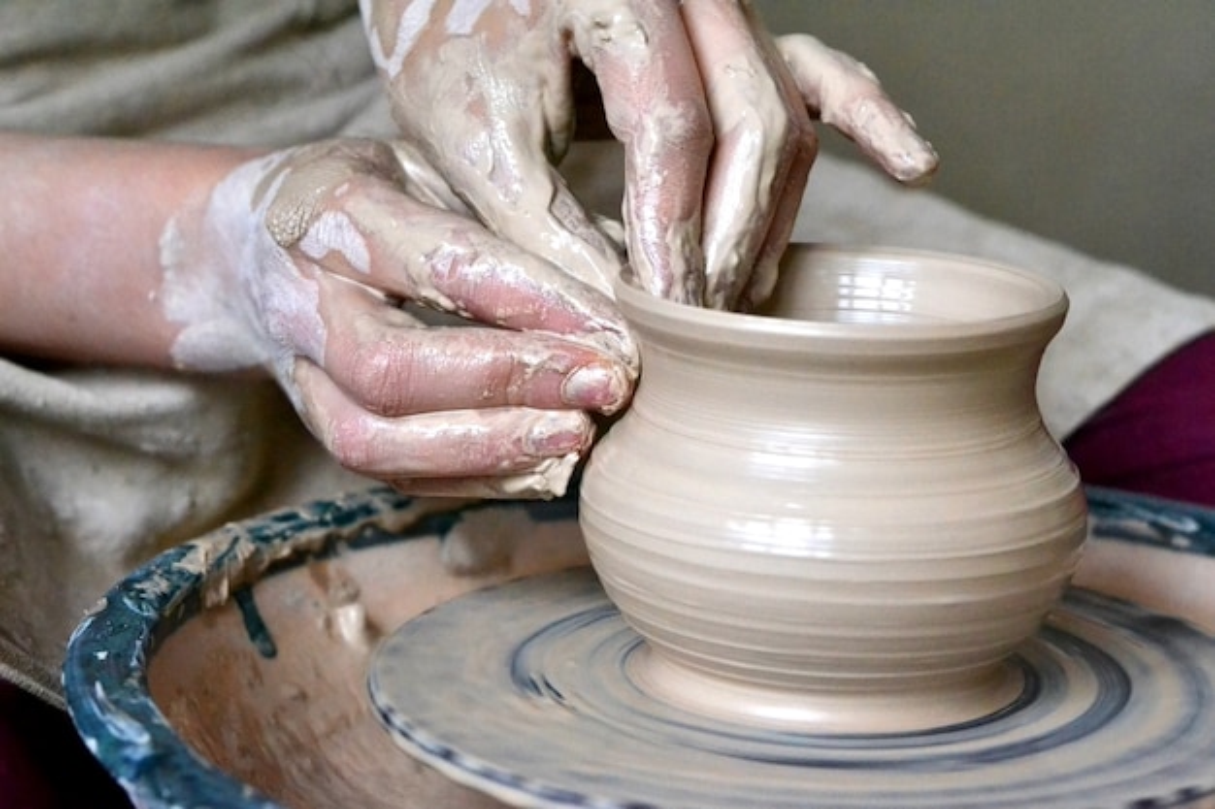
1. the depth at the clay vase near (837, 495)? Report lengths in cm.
Close to 81.6 cm.
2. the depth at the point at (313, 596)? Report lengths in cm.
Close to 100.7 cm.
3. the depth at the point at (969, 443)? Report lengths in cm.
Close to 83.2 cm.
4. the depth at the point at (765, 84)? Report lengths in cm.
Close to 91.0 cm.
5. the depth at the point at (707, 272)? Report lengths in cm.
Close to 88.9 cm.
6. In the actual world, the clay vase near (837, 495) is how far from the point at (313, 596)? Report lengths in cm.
Roughly 27.6 cm.
